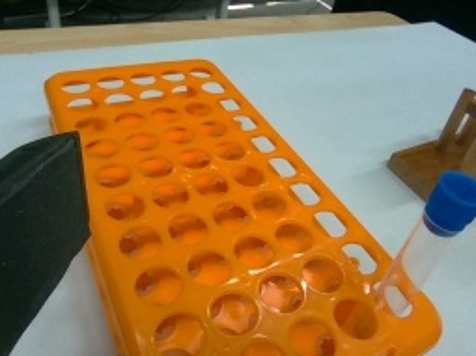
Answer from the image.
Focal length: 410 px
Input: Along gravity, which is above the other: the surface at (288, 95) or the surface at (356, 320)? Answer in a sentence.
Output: Of the surface at (288, 95) and the surface at (356, 320), the surface at (356, 320) is higher.
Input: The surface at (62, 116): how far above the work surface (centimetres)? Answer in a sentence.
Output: Measured up from the work surface, the surface at (62, 116) is at 4.8 cm.
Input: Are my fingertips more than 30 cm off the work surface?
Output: No.
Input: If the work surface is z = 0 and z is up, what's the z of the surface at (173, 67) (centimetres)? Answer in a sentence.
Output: The surface at (173, 67) is 4.8 cm above the work surface.
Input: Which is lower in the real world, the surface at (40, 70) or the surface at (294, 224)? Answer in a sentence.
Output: The one that's lower is the surface at (40, 70).
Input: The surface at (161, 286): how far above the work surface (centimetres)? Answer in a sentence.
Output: Relative to the work surface, the height of the surface at (161, 286) is 4.5 cm.
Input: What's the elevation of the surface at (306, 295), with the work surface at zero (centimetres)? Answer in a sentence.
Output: Relative to the work surface, the height of the surface at (306, 295) is 4.9 cm.
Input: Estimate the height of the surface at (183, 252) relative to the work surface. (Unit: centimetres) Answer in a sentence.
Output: Relative to the work surface, the height of the surface at (183, 252) is 4.9 cm.
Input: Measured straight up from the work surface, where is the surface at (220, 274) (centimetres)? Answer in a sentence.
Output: The surface at (220, 274) is 4.5 cm above the work surface.
